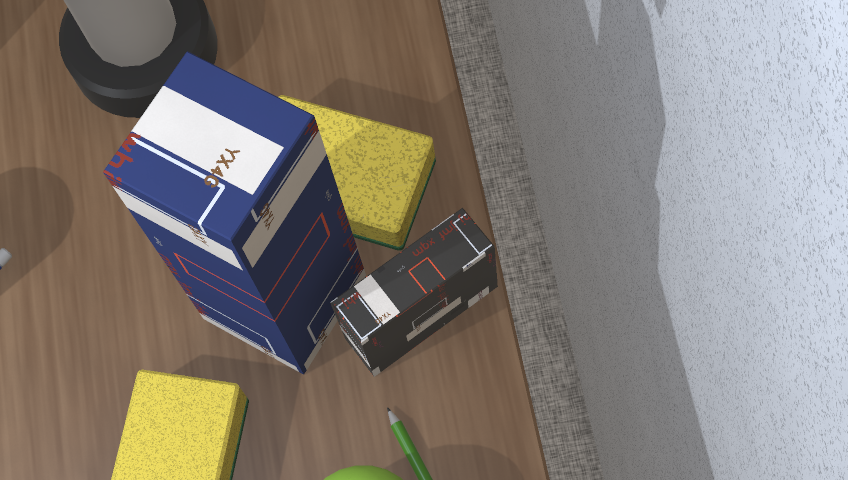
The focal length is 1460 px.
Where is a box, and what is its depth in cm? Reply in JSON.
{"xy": [417, 292], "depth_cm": 80.0}
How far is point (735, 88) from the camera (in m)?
0.64
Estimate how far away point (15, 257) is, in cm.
90.1
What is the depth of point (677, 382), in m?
0.97
